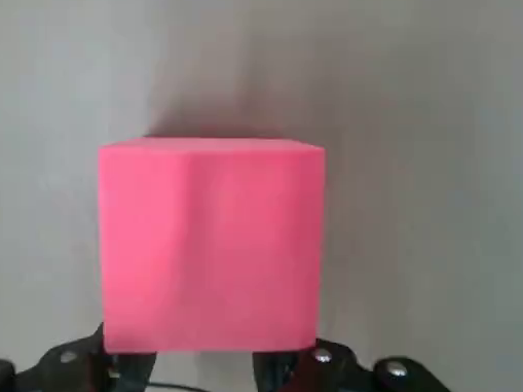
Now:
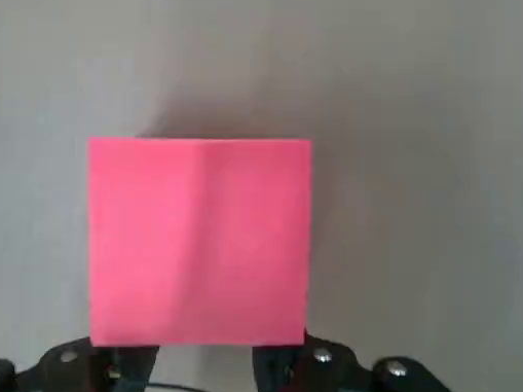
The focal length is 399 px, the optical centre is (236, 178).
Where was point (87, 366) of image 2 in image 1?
on the gripper
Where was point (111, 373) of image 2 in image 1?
on the gripper
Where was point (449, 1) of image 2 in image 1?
out of view
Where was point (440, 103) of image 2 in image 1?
out of view
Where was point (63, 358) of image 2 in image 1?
on the gripper
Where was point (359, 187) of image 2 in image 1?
out of view
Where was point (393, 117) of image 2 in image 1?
out of view
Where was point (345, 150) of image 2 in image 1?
out of view
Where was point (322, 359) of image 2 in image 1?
on the gripper
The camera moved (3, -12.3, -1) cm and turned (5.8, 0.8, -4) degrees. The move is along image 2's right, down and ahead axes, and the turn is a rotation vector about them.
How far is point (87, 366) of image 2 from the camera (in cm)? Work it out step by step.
In image 1: it moves with the camera, so can't triangulate
Estimated depth ~ 9.6 cm
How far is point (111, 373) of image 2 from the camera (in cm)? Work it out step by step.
In image 1: it moves with the camera, so can't triangulate
Estimated depth ~ 10.9 cm
